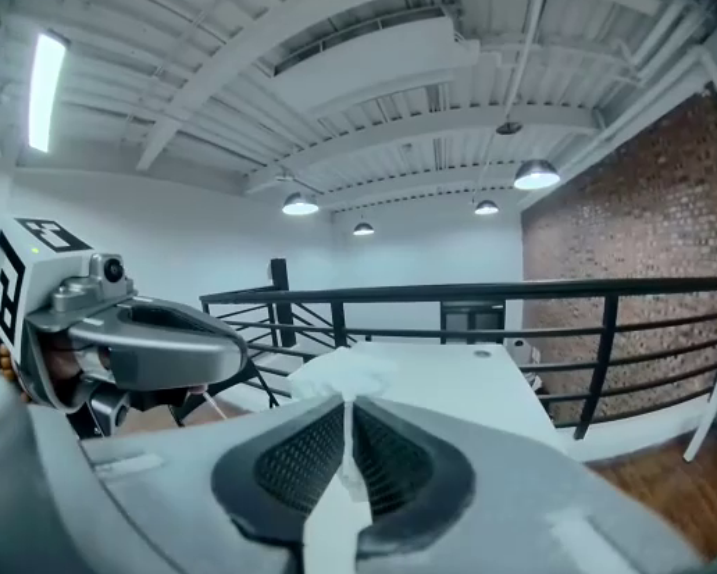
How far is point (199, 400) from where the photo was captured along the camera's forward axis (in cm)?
64.7

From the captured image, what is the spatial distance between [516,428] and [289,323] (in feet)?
8.543

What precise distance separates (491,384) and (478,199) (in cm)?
606.4

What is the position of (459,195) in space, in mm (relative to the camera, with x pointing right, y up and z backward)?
(2752, 2501, -5196)

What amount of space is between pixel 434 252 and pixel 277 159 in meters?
4.488

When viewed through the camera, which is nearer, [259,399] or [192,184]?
[259,399]

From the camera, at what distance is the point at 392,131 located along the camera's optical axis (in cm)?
228.2

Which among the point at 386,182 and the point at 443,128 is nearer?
the point at 443,128

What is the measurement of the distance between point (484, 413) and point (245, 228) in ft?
13.056

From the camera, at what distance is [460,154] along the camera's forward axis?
3.187 meters

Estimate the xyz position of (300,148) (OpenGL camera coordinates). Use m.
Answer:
(-0.843, 2.081, -2.745)

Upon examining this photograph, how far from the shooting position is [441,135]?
7.166ft

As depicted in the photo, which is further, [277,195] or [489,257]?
[489,257]

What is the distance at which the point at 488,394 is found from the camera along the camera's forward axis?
0.447 metres

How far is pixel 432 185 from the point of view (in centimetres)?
392.7

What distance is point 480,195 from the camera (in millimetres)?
5050

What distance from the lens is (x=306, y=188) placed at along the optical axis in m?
4.210

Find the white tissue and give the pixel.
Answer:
(338, 375)
